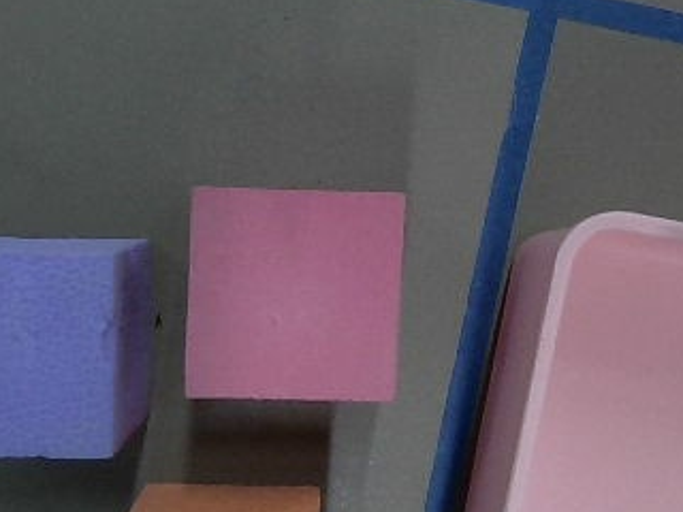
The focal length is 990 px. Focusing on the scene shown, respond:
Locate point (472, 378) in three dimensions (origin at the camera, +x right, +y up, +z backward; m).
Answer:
(0.045, -0.042, -0.340)

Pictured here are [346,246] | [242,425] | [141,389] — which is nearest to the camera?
[346,246]

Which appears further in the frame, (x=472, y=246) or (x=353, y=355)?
(x=472, y=246)

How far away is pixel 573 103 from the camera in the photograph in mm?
333

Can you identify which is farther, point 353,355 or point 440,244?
point 440,244

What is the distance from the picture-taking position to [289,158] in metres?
0.333

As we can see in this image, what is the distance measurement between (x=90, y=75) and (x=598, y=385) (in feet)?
0.655

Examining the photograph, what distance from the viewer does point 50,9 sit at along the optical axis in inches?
12.94

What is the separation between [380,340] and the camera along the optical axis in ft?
0.915

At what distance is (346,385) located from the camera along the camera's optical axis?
11.00 inches

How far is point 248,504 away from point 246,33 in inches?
6.10

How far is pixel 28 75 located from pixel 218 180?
0.232 ft

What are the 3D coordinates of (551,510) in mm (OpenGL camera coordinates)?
(72, -87, -337)

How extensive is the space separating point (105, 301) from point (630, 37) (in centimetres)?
19.3

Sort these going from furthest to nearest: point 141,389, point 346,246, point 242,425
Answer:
point 242,425, point 141,389, point 346,246

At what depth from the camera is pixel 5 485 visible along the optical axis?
1.116 feet

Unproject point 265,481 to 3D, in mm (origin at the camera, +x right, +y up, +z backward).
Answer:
(-26, -77, -341)

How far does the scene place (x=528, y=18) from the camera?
0.331 meters

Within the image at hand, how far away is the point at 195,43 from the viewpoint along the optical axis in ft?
1.083

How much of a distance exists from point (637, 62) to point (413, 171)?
85 millimetres

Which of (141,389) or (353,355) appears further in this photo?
(141,389)

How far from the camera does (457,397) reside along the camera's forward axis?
341 millimetres

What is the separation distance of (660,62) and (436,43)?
7.7 centimetres
